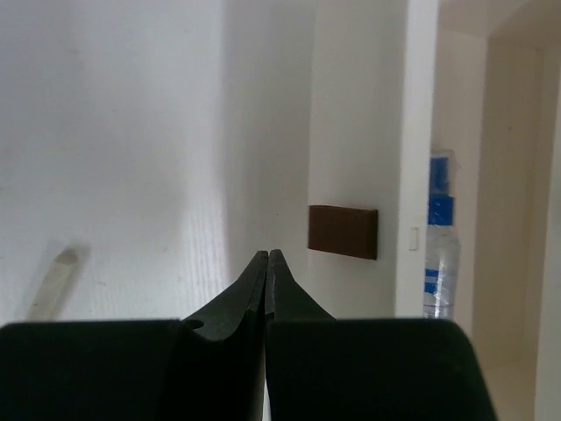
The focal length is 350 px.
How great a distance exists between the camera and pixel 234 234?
0.26 meters

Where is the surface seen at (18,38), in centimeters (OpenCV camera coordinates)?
(-15.6, -10.3, 20.3)

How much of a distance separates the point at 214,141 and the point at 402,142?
16.0 cm

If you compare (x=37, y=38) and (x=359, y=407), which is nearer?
(x=359, y=407)

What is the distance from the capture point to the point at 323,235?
6.12 inches

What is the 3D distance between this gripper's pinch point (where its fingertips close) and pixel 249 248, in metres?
0.12

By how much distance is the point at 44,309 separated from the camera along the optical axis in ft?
0.72

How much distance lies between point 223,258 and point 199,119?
4.04 inches

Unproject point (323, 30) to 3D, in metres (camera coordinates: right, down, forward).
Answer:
(0.020, -0.087, 0.164)

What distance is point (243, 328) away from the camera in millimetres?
72

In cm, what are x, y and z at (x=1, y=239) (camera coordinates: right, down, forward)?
(-17.1, 1.6, 20.8)

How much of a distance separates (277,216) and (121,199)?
4.48 inches

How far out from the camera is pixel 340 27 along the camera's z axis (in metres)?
0.15

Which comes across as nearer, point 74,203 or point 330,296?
point 330,296

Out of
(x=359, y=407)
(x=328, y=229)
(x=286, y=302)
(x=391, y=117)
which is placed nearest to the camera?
(x=359, y=407)

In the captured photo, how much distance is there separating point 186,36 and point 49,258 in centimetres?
17.3

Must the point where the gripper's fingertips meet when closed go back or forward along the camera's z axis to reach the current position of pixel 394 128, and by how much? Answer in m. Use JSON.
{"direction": "back", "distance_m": 0.023}

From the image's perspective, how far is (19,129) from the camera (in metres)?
0.21

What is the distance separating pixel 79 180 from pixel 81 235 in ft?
0.12

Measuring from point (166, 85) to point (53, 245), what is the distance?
128 mm

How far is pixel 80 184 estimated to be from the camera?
0.727ft

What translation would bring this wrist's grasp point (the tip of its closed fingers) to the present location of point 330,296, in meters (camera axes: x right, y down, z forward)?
(0.028, 0.019, 0.010)

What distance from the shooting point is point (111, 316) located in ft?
0.77

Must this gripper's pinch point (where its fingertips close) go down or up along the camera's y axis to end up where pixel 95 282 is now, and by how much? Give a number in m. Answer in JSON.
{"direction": "down", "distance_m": 0.027}

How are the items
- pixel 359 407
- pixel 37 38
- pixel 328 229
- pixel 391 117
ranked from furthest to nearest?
1. pixel 37 38
2. pixel 328 229
3. pixel 391 117
4. pixel 359 407

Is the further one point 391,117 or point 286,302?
point 391,117

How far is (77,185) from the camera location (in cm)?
22.1
